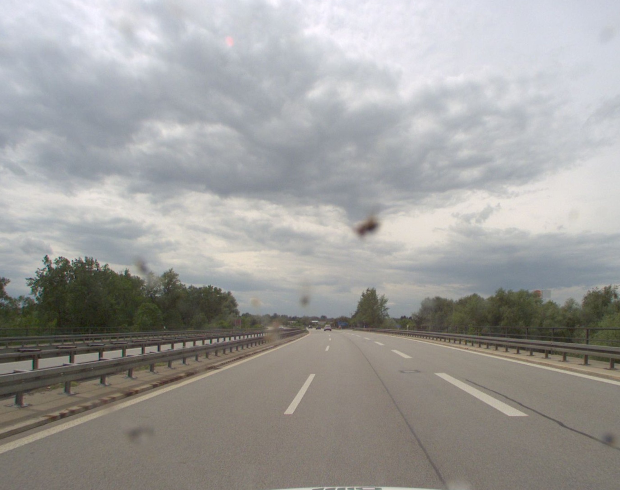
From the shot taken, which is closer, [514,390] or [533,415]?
[533,415]

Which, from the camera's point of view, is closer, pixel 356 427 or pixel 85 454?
pixel 85 454

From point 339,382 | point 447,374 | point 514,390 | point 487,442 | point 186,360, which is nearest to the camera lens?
point 487,442

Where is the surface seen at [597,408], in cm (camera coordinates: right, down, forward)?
(480, 265, 665)

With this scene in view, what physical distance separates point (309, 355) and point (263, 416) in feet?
47.8

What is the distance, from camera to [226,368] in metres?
15.8

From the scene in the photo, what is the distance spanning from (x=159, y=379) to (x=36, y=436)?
568 centimetres

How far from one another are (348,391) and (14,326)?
54481mm

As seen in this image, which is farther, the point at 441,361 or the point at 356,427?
the point at 441,361

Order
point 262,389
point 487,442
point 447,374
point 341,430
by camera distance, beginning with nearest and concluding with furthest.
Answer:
point 487,442 → point 341,430 → point 262,389 → point 447,374

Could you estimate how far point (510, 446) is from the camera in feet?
15.7

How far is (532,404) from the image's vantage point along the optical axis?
7286 mm

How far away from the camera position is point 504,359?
15.8m

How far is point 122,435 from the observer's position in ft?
20.1

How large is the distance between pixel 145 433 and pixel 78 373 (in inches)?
136

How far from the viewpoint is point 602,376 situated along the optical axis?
407 inches

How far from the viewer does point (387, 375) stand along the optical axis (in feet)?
40.4

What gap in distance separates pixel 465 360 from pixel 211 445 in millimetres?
12866

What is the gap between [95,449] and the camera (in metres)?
5.54

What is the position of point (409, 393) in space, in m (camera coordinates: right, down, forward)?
(2.17, 3.15, 8.98)

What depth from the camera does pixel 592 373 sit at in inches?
427

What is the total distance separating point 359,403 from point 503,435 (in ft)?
10.9

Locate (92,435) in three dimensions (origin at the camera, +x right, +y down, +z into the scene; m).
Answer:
(-3.14, 2.71, 6.23)
